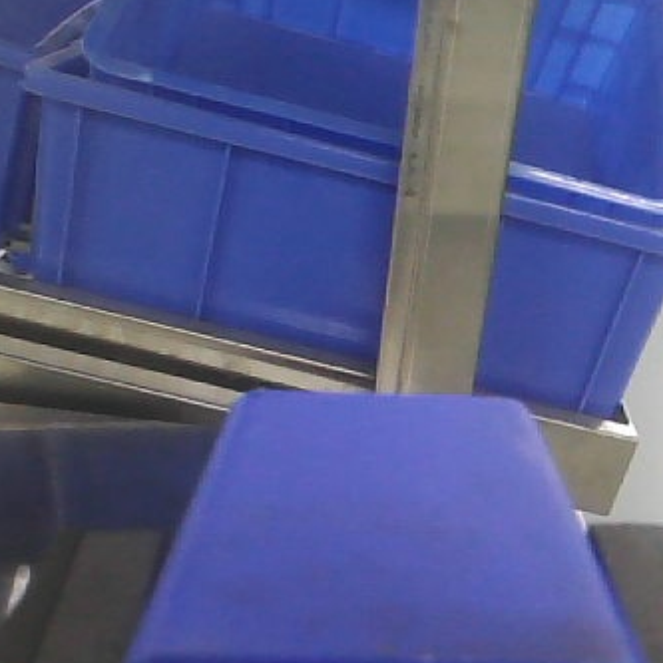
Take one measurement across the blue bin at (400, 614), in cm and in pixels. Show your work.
Real size: about 3.8 cm
Edge pixels: (146, 614), (620, 614)
Size in pixels = 620 - 146 = 474 px
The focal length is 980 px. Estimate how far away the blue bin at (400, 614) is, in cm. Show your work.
Distance = focal length * real size / size in pixels = 980 * 3.8 / 474 = 7.9 cm
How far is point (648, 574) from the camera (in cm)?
9.8
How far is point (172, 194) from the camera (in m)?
0.651
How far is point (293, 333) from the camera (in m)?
0.685
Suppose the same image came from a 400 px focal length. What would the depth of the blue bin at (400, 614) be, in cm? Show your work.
Distance = focal length * real size / size in pixels = 400 * 3.8 / 474 = 3.2 cm
